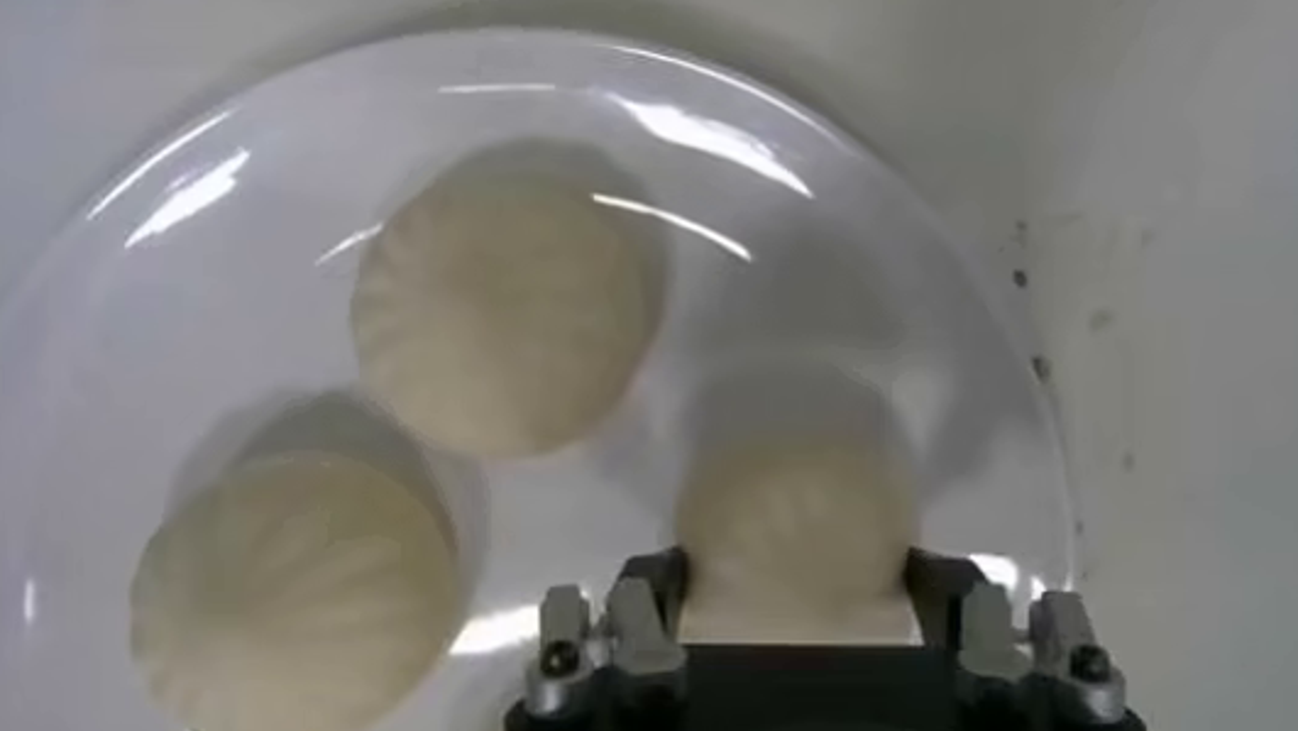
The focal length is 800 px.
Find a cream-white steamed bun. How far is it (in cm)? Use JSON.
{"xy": [297, 602], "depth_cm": 20.7}
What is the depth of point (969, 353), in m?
0.232
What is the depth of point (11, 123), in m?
0.233
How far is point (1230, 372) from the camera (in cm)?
26.7
